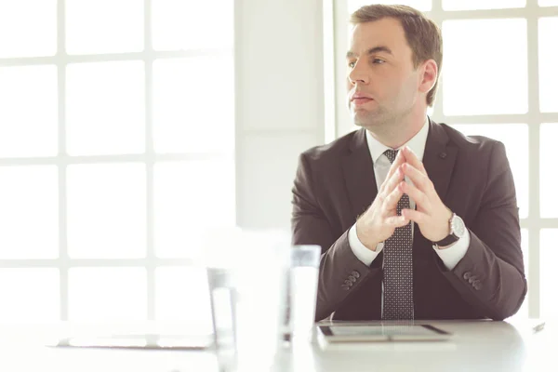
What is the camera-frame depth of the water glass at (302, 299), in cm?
211.8
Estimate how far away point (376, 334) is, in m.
2.330
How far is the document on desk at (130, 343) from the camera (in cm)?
227.4
